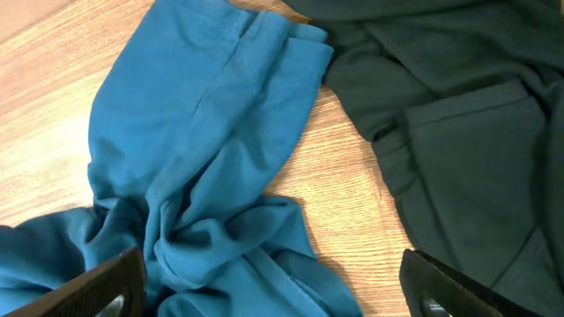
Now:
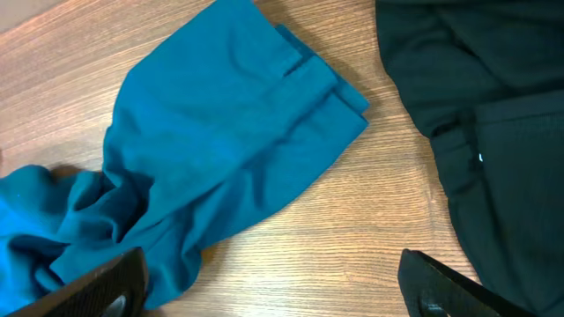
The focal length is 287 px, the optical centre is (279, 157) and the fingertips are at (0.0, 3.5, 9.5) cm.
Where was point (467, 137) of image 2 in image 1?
[403, 139]
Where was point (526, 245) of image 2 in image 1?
[463, 235]
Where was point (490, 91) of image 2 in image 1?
[417, 96]
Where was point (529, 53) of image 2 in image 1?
[446, 59]
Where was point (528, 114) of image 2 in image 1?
[450, 115]
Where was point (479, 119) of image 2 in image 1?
[411, 122]
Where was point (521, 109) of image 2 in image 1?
[444, 111]
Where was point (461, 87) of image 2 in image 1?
[393, 94]
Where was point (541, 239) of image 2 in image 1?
[475, 229]
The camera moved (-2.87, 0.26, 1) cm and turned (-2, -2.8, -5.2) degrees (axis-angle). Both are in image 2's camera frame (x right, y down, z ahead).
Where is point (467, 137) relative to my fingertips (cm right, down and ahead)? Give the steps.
Same point in image 1: (403, 139)
Lens distortion: small
With the camera's turn undone = (403, 139) rotated by (2, 2.8, 5.2) degrees = (422, 141)
Shift in x = 422 - 467 = -45 px
Pixels from centre = 422 - 279 = 143 px
Depth = (focal length * move right - pixels from centre * move ahead) / shift = (287 * (-2.87) - 143 * 1) / (-45) = (-823.69 - 143) / (-45) = -966.69 / (-45) = 21.5 cm
Right of the camera ≈ 14.3 cm
Down from the camera ≈ -1.5 cm
Offset = (right, down, depth) - fingertips = (14.3, -1.5, 21.5) - (0.0, 3.5, 9.5) = (14.3, -5.0, 12.0) cm
Between the fingers? no
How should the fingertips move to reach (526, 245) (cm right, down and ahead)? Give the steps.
Same point in image 1: (463, 235)
Lens distortion: small
With the camera's turn undone = (463, 235) rotated by (2, 2.8, 5.2) degrees = (474, 244)
Shift in x = 474 - 526 = -52 px
Pixels from centre = 474 - 279 = 195 px
Depth = (focal length * move right - pixels from centre * move ahead) / shift = (287 * (-2.87) - 195 * 1) / (-52) = (-823.69 - 195) / (-52) = -1018.69 / (-52) = 19.6 cm
Right of the camera ≈ 17.1 cm
Down from the camera ≈ 6.1 cm
Offset = (right, down, depth) - fingertips = (17.1, 6.1, 19.6) - (0.0, 3.5, 9.5) = (17.1, 2.6, 10.1) cm
Between the fingers? no
